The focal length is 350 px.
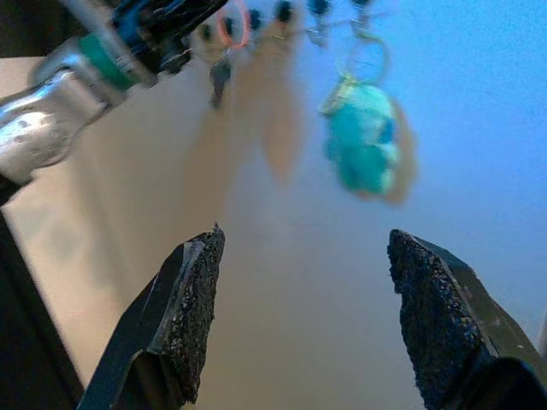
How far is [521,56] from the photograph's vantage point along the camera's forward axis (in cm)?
22.4

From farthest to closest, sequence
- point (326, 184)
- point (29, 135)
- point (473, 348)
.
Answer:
point (326, 184), point (29, 135), point (473, 348)

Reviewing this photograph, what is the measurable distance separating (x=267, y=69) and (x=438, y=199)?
0.20 meters

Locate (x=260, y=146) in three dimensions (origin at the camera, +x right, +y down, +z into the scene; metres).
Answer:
(-0.015, -0.060, 0.386)

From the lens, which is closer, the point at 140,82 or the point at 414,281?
the point at 414,281

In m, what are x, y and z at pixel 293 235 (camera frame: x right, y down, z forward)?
(0.023, 0.040, 0.400)

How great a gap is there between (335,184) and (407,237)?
0.23 meters

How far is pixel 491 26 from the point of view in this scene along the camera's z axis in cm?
23.0

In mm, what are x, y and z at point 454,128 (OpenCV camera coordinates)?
(136, -54, 260)

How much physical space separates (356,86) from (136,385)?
0.28m

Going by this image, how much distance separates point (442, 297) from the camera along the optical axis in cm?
8.0

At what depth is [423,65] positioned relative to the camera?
0.26 metres

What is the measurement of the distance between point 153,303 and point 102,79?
22.9 centimetres

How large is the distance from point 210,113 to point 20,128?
0.20 m

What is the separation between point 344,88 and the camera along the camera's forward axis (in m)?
0.30

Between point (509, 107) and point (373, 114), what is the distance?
96 millimetres

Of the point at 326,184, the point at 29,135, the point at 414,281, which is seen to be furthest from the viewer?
the point at 326,184

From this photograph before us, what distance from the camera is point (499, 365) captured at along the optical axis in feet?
0.21

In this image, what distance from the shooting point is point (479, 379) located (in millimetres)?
68

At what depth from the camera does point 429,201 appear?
0.28m

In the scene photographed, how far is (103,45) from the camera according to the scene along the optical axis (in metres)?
0.24

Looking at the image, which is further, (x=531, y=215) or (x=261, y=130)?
(x=261, y=130)

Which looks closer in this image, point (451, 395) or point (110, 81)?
point (451, 395)
